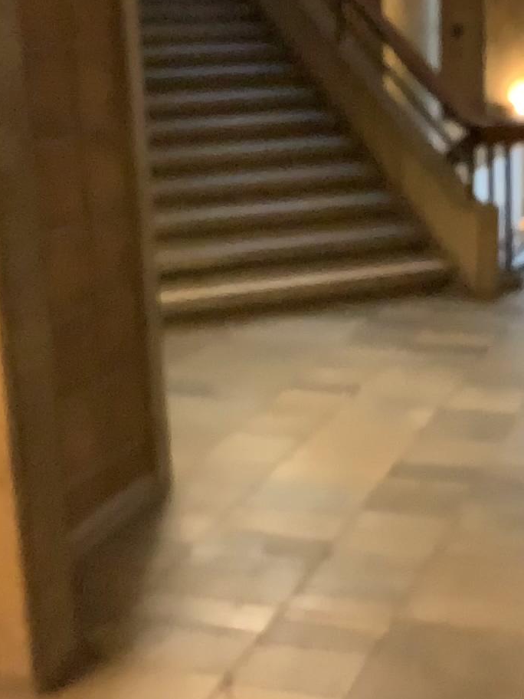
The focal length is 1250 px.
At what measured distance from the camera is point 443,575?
11.1 feet

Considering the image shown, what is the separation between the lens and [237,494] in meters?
4.05

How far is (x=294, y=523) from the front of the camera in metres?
3.80

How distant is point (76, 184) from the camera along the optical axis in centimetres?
363

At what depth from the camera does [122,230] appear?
3.83 metres

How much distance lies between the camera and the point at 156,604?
336 centimetres

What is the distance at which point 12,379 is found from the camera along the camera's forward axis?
9.06 ft
